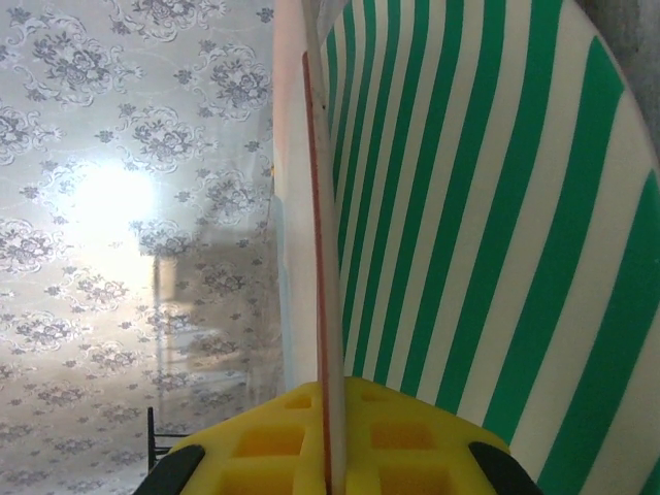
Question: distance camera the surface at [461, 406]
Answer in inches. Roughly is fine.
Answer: 5 inches.

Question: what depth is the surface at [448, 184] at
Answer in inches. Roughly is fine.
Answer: 5 inches.

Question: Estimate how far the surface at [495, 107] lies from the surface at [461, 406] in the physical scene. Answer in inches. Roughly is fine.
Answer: 4 inches.

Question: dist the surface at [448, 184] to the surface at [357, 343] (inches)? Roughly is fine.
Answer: 4 inches.

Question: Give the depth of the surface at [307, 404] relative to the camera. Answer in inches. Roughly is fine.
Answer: 3 inches.

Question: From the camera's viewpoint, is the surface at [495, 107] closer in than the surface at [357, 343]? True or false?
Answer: True.

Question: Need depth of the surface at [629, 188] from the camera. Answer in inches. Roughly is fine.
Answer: 3 inches.

